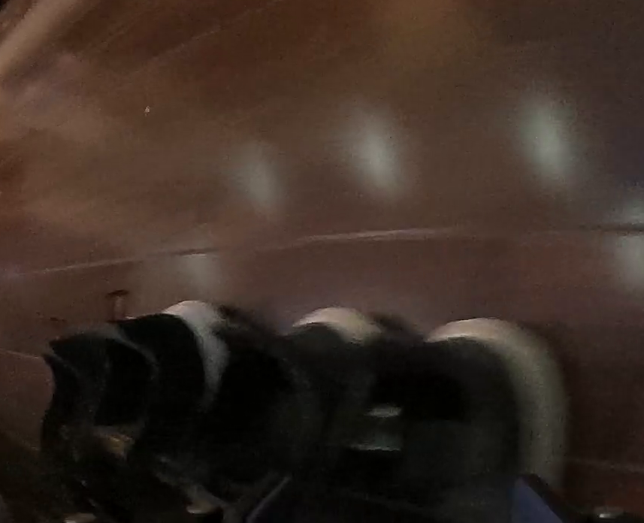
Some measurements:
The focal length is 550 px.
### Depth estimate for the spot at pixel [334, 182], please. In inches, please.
around 16.7 inches

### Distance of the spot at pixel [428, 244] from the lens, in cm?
around 35.9 centimeters

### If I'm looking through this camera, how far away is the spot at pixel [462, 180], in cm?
around 35.1 centimeters

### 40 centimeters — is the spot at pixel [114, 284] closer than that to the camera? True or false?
false

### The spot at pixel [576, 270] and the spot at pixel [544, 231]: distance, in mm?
around 31 millimeters

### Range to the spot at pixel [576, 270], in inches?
around 11.4 inches

